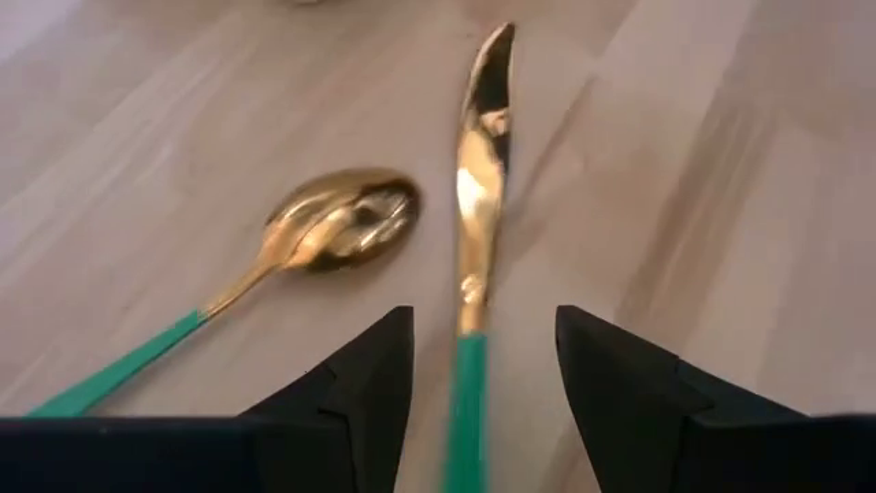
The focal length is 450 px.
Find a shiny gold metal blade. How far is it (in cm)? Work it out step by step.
Pixel: (485, 134)
Opposite edges: (458, 178), (504, 180)
Span in the image = sqrt((504 - 458)^2 + (180 - 178)^2) = 46 px
True span: about 1.6 cm
Depth = focal length * true span / span in the image = 450 * 1.6 / 46 = 15.7 cm
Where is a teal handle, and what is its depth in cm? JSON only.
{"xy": [467, 440], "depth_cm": 12.1}
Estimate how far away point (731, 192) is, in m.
0.156
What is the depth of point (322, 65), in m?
0.165
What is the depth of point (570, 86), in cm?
16.8
